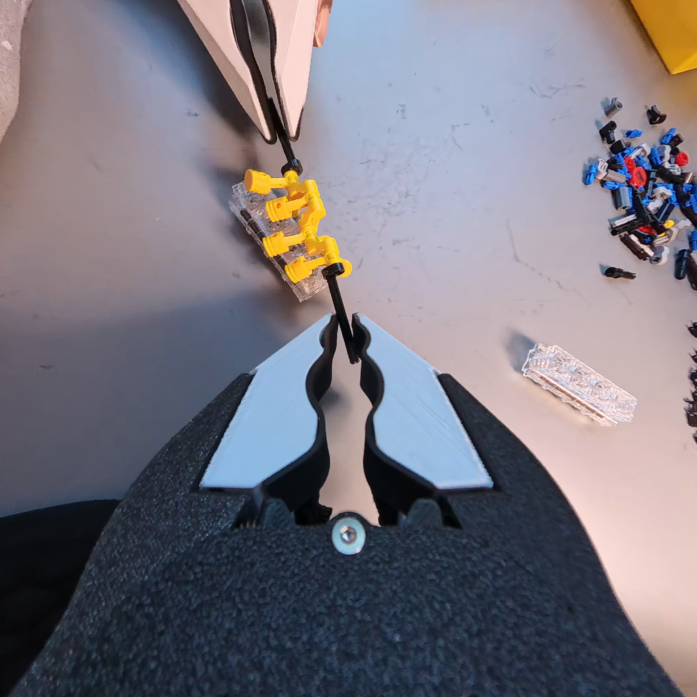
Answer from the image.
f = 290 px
1. What depth does the camera see the point at column 497, row 389 at?
A: 7.2 inches
B: 10.8 inches
A: 7.2 inches
2. The point at column 0, row 569 closer than 1.9 inches to the lens?
A: No
B: Yes
A: No
3. the camera and the point at column 122, row 280 less than 3 inches apart?
A: Yes
B: No
B: No
